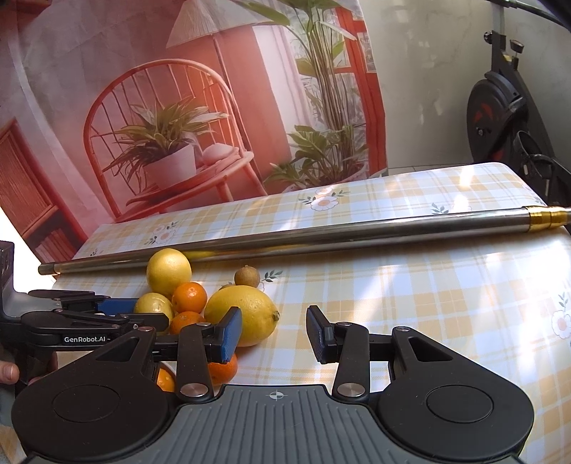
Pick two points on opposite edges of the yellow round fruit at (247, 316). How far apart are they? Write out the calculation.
Physical size ~ 5.8 cm
Opposite edges: (216, 291), (270, 335)
Size in pixels = sqrt((270 - 216)**2 + (335 - 291)**2) = 70 px
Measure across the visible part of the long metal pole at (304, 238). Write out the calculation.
Physical size ~ 2.7 cm
Opposite edges: (303, 228), (306, 253)
Size in pixels = sqrt((306 - 303)**2 + (253 - 228)**2) = 25 px
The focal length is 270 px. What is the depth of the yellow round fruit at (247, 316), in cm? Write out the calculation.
Distance from the camera = focal length * physical size / size in pixels = 270 * 5.8 / 70 = 22.4 cm
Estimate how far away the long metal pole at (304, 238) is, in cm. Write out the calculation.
Distance from the camera = focal length * physical size / size in pixels = 270 * 2.7 / 25 = 29.2 cm
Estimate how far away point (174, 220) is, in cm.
46.8
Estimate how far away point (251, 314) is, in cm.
20.3
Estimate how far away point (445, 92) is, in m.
0.92
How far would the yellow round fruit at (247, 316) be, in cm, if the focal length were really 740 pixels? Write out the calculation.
Distance from the camera = focal length * physical size / size in pixels = 740 * 5.8 / 70 = 61.3 cm
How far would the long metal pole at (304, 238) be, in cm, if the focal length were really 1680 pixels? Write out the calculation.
Distance from the camera = focal length * physical size / size in pixels = 1680 * 2.7 / 25 = 181.4 cm
